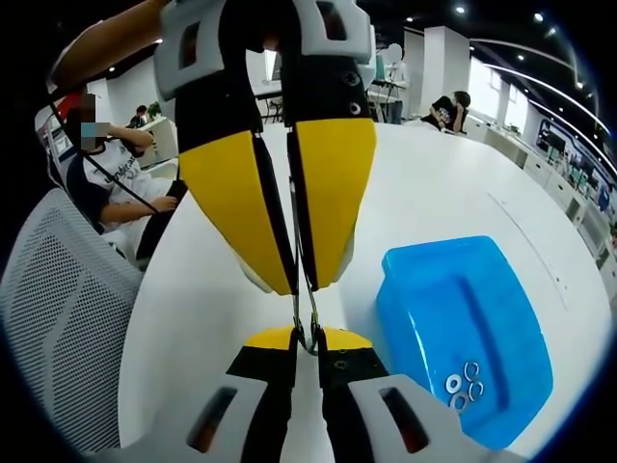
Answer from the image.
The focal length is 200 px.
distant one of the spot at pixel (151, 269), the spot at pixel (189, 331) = spot at pixel (151, 269)
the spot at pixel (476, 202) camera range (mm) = 268
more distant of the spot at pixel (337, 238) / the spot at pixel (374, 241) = spot at pixel (374, 241)
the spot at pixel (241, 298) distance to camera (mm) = 162
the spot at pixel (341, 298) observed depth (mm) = 162
